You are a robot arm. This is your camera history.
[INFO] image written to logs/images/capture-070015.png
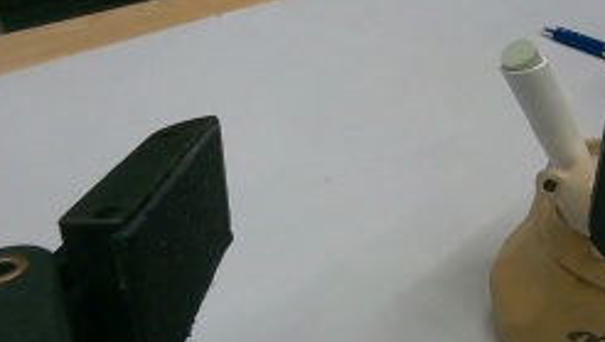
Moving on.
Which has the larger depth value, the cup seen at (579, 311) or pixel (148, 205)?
the cup seen at (579, 311)
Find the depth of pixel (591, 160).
0.158 meters
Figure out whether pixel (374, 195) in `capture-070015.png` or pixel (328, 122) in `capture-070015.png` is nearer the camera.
pixel (374, 195) in `capture-070015.png`
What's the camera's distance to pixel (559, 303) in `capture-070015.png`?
0.181 meters
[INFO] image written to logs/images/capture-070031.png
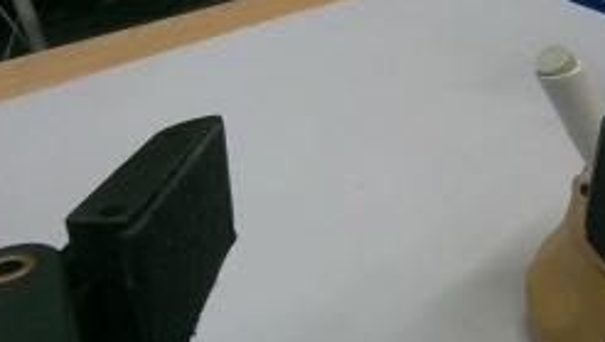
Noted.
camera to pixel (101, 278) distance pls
0.077 meters
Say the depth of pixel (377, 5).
0.490 meters
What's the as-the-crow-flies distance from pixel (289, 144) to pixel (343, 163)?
0.039 meters
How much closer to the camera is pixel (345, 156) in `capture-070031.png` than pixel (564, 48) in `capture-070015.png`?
0.092 meters
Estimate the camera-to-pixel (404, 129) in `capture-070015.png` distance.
0.336 meters
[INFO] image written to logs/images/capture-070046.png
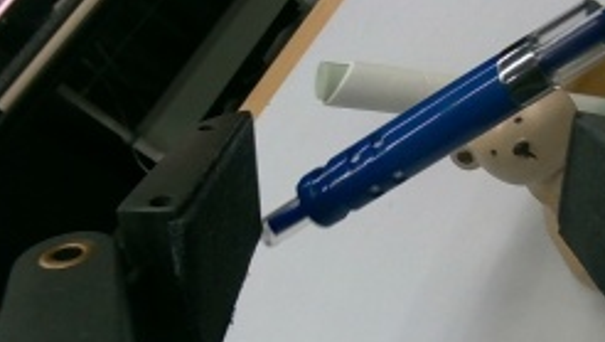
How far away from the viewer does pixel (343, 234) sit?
0.312 meters
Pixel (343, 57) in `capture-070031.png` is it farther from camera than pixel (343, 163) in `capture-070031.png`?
yes
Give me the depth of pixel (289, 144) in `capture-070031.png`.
0.337 meters
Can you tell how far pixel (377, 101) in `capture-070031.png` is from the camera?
0.368 meters
